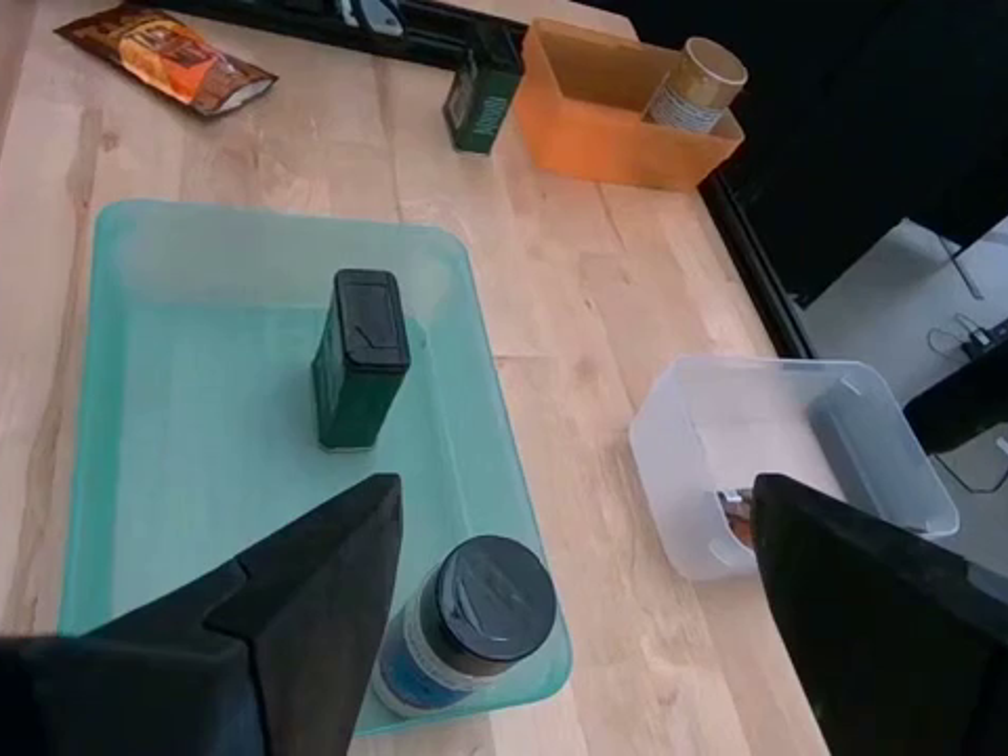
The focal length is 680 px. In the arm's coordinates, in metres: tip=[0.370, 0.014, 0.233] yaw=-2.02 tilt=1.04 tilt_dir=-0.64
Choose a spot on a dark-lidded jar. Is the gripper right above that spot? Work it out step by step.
Dark-lidded jar: pixel (475, 620)
Going straight down, the gripper lands at: (364, 745)
Gap right in the image ~ 0.019 m
Gap up in the image ~ 0.021 m
Image right, in the arm's axes = (cos(yaw), sin(yaw)) = (cos(-2.02), sin(-2.02)) = (-0.434, -0.901)
Image up, in the arm's axes = (-sin(yaw), cos(yaw)) = (0.901, -0.434)
Move = gap right * image right + gap up * image up = 0.019 * (-0.434, -0.901) + 0.021 * (0.901, -0.434) = (0.011, -0.026) m
Target = tip + move = (0.370, 0.014) + (0.011, -0.026) = (0.381, -0.012) m
Length of the move = sqrt(0.011**2 + (-0.026)**2) = 0.028 m
Lined up (within 0.02 m)? 0.028 >= 0.02, so no
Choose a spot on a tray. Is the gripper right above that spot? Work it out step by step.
Tray: pixel (204, 469)
Going straight down, the gripper lands at: (364, 745)
Gap right in the image ~ -0.094 m
Gap up in the image ~ 0.115 m
Image right, in the arm's axes = (cos(yaw), sin(yaw)) = (cos(-2.02), sin(-2.02)) = (-0.434, -0.901)
Image up, in the arm's axes = (-sin(yaw), cos(yaw)) = (0.901, -0.434)
Move = gap right * image right + gap up * image up = -0.094 * (-0.434, -0.901) + 0.115 * (0.901, -0.434) = (0.144, 0.035) m
Target = tip + move = (0.370, 0.014) + (0.144, 0.035) = (0.514, 0.049) m
Length of the move = sqrt(0.144**2 + 0.035**2) = 0.148 m
Lined up (within 0.02 m)? 0.148 >= 0.02, so no
